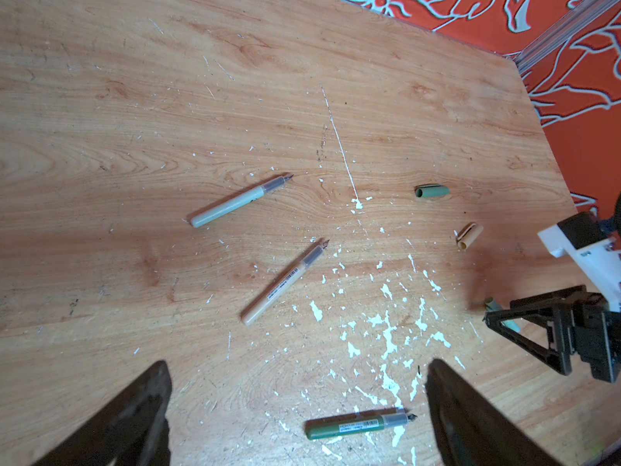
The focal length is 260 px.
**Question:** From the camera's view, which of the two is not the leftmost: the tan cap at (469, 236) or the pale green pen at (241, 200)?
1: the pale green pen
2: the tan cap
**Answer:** 2

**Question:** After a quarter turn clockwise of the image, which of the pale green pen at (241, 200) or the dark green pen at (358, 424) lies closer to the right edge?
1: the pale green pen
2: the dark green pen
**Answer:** 1

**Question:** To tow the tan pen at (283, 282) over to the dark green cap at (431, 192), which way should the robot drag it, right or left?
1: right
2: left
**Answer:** 1

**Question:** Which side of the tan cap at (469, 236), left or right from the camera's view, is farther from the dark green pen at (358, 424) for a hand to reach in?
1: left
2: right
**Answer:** 2

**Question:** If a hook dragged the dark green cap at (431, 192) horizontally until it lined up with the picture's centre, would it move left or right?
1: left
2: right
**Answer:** 1

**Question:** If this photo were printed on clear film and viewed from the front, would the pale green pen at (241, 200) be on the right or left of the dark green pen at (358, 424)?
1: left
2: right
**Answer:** 1

